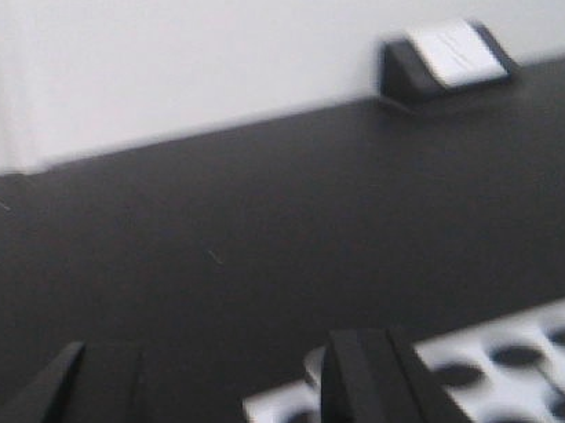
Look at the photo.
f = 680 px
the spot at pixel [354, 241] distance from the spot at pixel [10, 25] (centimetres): 39.5
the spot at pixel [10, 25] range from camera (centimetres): 65.0
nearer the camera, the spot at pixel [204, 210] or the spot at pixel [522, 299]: spot at pixel [522, 299]
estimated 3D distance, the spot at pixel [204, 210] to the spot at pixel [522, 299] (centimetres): 28.1
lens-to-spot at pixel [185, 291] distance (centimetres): 50.6
